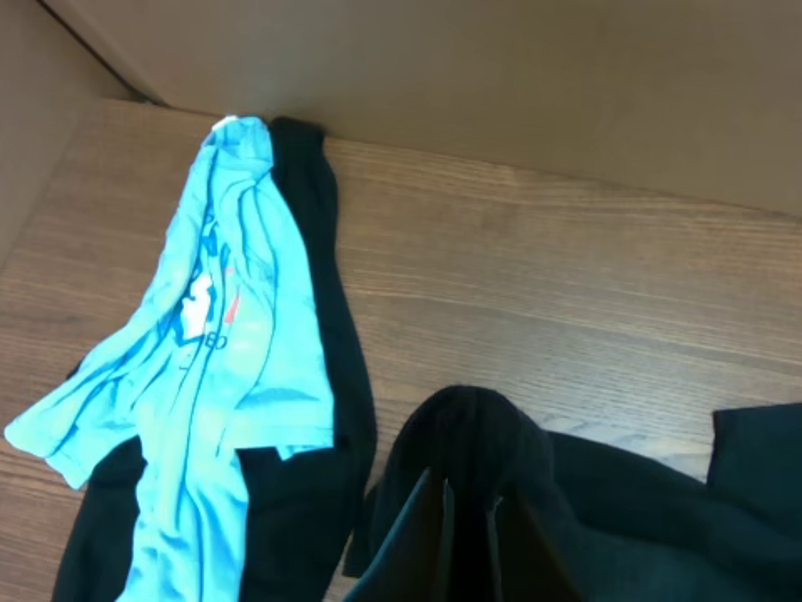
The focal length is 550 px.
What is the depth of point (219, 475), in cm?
44.7
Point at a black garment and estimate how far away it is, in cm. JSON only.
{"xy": [304, 490], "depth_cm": 45.4}
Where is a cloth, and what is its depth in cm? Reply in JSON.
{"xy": [201, 382], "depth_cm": 46.1}
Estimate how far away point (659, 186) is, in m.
0.562
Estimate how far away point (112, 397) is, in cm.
48.3
